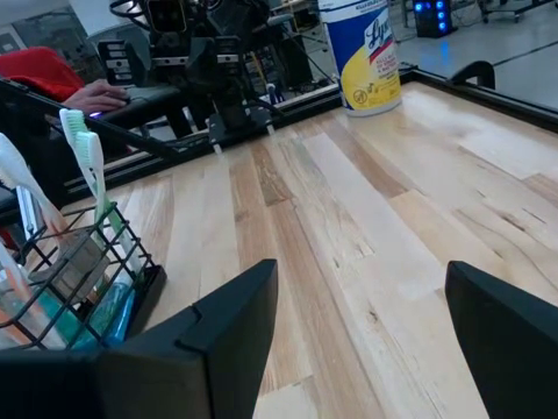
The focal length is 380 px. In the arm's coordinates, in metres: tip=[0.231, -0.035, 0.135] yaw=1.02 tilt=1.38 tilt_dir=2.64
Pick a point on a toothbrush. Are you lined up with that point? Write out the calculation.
Toothbrush: pixel (5, 162)
Spot straight below the gripper: below the image
Gap right in the image: about -0.252 m
Gap up in the image: about 0.169 m
Image right, in the arm's axes = (cos(yaw), sin(yaw)) = (cos(1.02), sin(1.02)) = (0.523, 0.852)
Image up, in the arm's axes = (-sin(yaw), cos(yaw)) = (-0.852, 0.523)
Move = gap right * image right + gap up * image up = -0.252 * (0.523, 0.852) + 0.169 * (-0.852, 0.523) = (-0.276, -0.126) m
Target = tip + move = (0.231, -0.035) + (-0.276, -0.126) = (-0.045, -0.161) m
Length of the move = sqrt((-0.276)^2 + (-0.126)^2) = 0.303 m
Lined up (within 0.02 m)? 0.303 >= 0.02, so no
